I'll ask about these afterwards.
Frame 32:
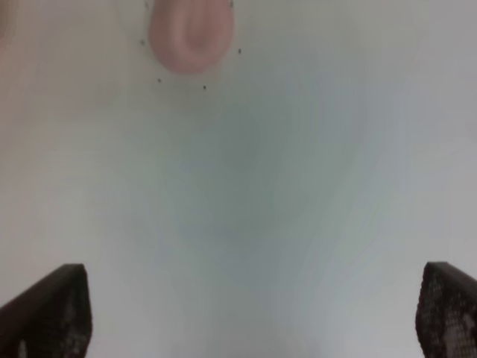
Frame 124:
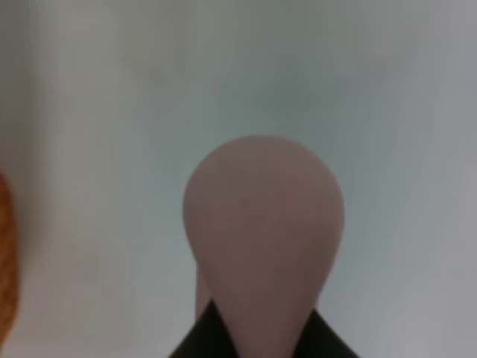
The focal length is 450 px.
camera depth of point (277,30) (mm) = 295
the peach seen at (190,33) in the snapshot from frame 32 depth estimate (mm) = 336
